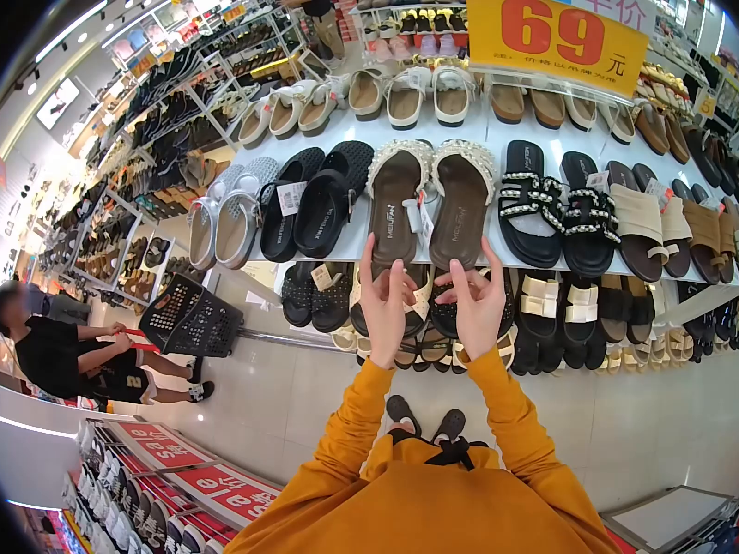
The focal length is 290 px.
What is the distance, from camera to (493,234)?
1.201 ft

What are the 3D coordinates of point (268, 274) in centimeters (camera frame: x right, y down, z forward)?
(-37.0, -1.3, 99.8)

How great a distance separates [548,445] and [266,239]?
53.9cm

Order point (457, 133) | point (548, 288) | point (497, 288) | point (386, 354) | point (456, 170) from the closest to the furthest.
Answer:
point (497, 288) → point (386, 354) → point (456, 170) → point (457, 133) → point (548, 288)

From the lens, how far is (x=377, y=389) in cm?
38.1

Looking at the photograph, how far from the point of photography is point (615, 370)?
103.2 centimetres

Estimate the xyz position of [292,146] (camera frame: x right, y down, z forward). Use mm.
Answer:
(-168, -279, 550)

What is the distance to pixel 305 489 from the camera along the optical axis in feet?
0.94

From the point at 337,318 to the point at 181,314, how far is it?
1447 millimetres

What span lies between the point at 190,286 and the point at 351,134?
162.3 centimetres

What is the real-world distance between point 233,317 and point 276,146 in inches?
54.35

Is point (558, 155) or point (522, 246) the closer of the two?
point (522, 246)

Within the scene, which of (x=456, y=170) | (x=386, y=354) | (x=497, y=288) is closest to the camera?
(x=497, y=288)

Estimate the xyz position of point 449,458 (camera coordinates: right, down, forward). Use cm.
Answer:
(16.2, 37.6, 48.6)

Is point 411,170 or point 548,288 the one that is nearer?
point 411,170

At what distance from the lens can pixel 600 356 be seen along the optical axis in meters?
0.73

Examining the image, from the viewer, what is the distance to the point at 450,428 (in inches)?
48.67

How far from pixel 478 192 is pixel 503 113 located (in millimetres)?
218

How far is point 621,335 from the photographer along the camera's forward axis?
48.5 centimetres

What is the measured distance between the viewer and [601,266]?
0.29 m

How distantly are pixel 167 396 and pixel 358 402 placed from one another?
5.705ft

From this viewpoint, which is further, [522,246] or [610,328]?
[610,328]

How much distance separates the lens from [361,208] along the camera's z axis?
1.411 feet
